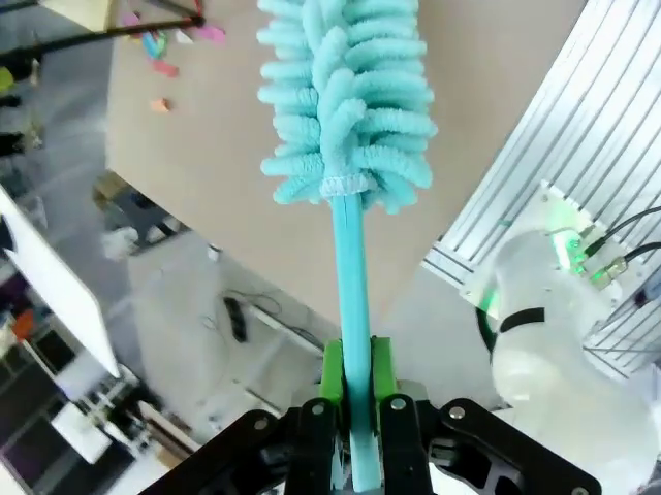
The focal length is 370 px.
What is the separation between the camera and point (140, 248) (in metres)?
1.720

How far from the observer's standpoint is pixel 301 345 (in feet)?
6.991

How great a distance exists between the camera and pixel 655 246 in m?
0.392

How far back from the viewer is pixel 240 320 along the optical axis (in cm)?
228.2

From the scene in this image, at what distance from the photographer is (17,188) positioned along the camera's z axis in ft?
9.904

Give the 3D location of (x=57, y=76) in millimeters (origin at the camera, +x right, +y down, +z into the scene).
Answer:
(-1994, -1281, 1969)

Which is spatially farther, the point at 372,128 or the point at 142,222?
the point at 142,222

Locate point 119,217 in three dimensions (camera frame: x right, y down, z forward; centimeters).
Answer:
(-104.9, -17.9, 163.7)

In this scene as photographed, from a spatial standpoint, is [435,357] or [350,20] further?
[435,357]

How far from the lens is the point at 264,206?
20.85 inches

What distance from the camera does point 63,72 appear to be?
1.910 metres

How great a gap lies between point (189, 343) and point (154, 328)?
47.6 centimetres

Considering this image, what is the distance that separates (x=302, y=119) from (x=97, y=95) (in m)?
2.454

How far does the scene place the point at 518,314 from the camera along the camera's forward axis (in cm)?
39.1

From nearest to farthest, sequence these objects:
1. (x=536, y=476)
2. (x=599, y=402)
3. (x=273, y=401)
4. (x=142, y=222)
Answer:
(x=536, y=476)
(x=599, y=402)
(x=142, y=222)
(x=273, y=401)

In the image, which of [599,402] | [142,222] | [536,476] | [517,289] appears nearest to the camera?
[536,476]

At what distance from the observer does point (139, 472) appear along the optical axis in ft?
15.157

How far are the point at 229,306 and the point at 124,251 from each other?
2.589 feet

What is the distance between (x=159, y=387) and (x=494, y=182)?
445.0 centimetres

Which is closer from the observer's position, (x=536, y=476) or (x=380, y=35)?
(x=536, y=476)

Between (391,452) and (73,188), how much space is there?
329.6 centimetres

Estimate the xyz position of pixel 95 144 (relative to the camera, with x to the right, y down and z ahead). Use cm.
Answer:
(-160.1, -73.4, 210.8)

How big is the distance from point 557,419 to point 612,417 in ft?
0.168
